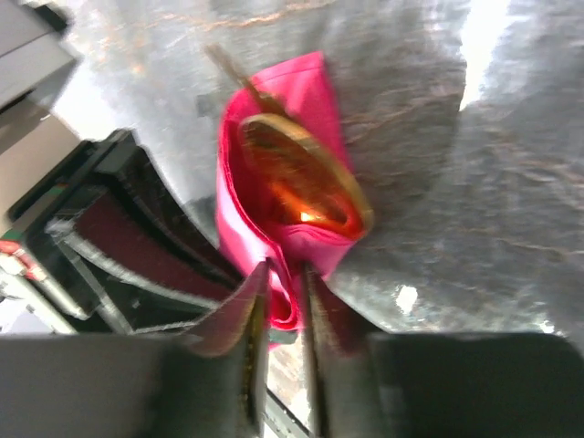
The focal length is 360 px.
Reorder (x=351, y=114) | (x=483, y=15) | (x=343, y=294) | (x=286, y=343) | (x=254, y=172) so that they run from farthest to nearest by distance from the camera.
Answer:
(x=286, y=343)
(x=343, y=294)
(x=254, y=172)
(x=351, y=114)
(x=483, y=15)

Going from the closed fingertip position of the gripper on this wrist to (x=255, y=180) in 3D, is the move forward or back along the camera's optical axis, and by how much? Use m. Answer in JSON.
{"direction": "back", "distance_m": 0.030}

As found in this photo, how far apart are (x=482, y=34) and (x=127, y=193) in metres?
0.13

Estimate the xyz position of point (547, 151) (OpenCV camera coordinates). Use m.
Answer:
(0.048, -0.013, 0.065)

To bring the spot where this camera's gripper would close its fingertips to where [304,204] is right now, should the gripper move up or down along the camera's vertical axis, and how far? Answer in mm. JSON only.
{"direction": "up", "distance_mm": 26}

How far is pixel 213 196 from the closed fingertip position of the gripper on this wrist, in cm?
6.7

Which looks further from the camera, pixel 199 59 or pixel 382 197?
pixel 199 59

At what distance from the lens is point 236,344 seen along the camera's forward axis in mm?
67

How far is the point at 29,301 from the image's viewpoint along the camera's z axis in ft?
0.47

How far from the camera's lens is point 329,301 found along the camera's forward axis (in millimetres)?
99

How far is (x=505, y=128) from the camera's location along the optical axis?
2.70 inches

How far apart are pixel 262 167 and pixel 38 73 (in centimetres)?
6.8

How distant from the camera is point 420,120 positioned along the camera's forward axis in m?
0.08

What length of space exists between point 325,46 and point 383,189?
4.1cm

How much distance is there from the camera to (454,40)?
67 mm

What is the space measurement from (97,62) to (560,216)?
0.24m

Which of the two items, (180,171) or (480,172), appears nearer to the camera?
(480,172)

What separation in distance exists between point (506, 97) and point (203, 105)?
0.12 metres

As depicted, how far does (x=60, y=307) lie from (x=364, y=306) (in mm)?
125

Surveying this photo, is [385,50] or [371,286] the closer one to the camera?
[385,50]

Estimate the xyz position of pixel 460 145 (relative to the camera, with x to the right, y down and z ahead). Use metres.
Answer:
(0.037, -0.016, 0.077)

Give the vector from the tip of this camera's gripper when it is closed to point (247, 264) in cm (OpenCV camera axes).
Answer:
(-1.7, -0.2, 0.6)

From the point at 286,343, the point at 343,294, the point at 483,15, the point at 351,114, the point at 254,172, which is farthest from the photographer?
the point at 286,343

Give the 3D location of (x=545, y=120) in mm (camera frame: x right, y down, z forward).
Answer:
(46, -18, 63)

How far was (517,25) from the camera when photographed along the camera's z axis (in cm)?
5.9

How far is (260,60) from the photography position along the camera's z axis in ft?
0.36

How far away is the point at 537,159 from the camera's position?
0.221ft
